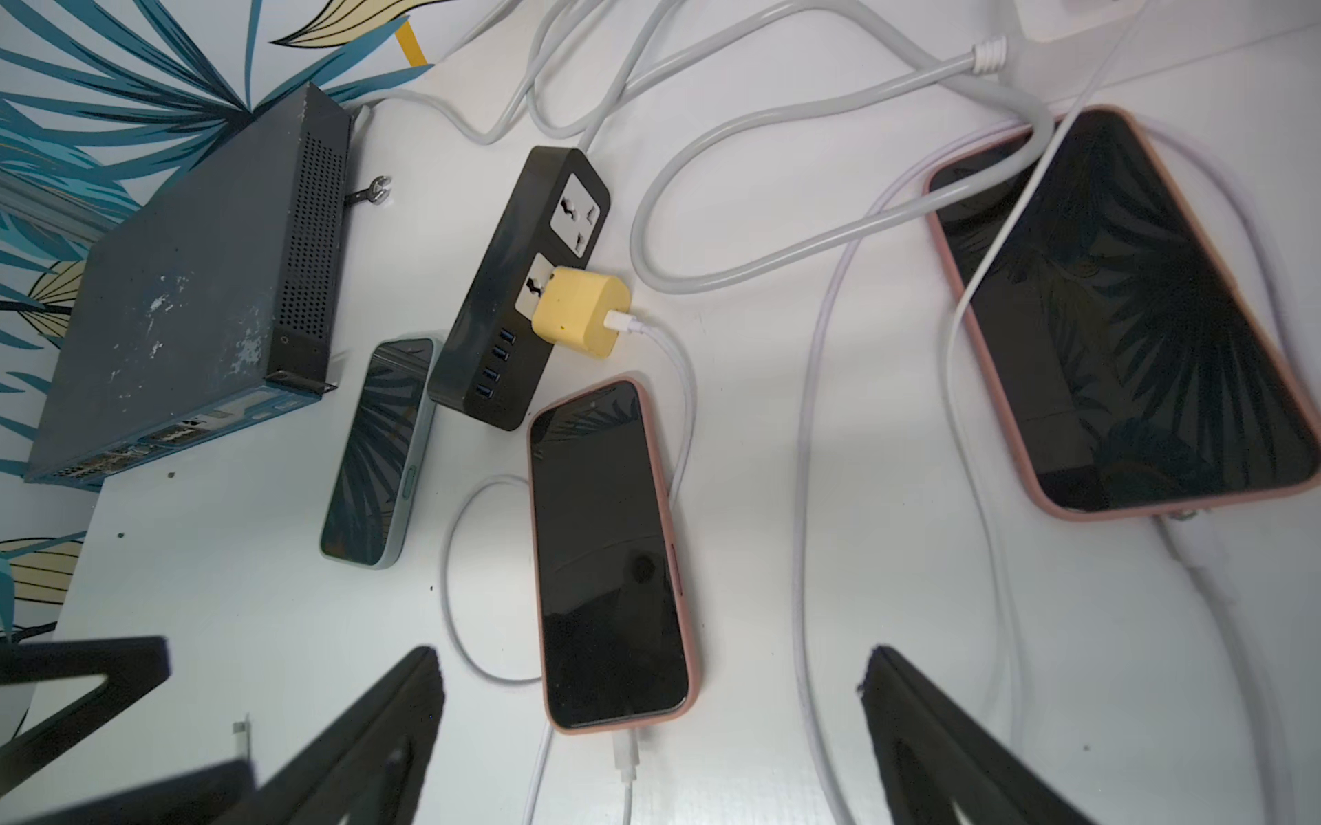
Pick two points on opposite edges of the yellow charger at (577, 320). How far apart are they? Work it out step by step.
Real size ~ 4.1 cm
Endpoints: (568, 347), (595, 273)
Size in the image = sqrt((595 - 568)**2 + (347 - 273)**2) = 79 px
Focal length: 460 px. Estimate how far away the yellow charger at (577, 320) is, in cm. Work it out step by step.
Depth = focal length * real size / size in the image = 460 * 4.1 / 79 = 23.9 cm
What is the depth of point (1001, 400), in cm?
17.6
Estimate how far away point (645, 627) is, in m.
0.205
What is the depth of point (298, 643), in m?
0.313
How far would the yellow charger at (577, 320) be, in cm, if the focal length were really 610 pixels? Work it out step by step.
Depth = focal length * real size / size in the image = 610 * 4.1 / 79 = 31.7 cm
